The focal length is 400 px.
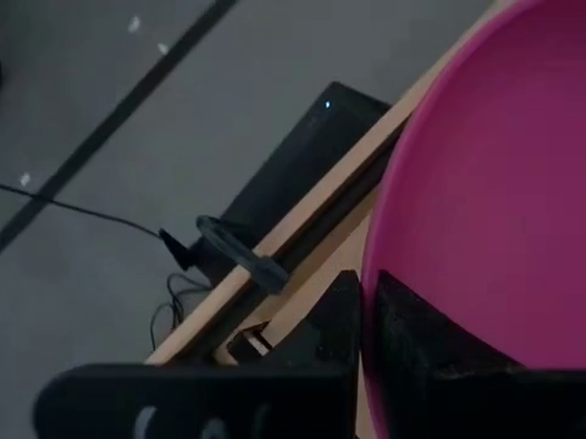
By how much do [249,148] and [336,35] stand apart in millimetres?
463

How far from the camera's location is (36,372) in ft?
4.682

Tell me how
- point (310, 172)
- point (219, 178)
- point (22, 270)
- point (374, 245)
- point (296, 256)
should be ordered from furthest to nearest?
point (22, 270), point (219, 178), point (310, 172), point (296, 256), point (374, 245)

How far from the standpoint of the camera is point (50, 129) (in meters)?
1.553

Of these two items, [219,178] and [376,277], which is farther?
[219,178]

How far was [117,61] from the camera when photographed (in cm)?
151.6

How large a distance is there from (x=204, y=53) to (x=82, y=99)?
1.638 ft

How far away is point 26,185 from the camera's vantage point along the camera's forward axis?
1.546 meters

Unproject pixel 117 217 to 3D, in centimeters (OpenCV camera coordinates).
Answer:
(-59.5, -0.6, 142.0)

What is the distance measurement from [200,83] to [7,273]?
97.6 cm

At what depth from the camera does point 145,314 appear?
4.391 feet

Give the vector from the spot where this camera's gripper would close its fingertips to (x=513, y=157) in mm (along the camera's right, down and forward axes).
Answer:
(43, -38, 2)

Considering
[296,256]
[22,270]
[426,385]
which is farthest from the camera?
[22,270]

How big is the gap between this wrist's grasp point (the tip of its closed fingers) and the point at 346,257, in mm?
246

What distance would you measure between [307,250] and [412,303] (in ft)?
0.901

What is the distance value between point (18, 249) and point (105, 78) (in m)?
0.694

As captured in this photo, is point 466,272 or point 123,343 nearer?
point 466,272

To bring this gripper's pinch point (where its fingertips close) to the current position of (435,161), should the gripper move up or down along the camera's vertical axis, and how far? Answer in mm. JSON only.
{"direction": "up", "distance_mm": 36}

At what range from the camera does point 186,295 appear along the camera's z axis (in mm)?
1315

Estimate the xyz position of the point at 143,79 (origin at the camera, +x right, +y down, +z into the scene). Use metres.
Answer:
(-0.529, -0.499, 1.473)

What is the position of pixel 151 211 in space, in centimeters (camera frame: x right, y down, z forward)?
(-46.9, -2.6, 138.5)

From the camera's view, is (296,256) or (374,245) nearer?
(374,245)

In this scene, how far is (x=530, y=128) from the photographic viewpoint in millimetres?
111

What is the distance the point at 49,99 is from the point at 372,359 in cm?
181.1

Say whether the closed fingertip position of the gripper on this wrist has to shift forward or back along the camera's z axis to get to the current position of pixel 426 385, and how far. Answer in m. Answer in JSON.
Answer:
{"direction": "back", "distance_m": 0.048}

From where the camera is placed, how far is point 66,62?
62.20 inches

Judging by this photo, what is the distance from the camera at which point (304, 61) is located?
1300 mm
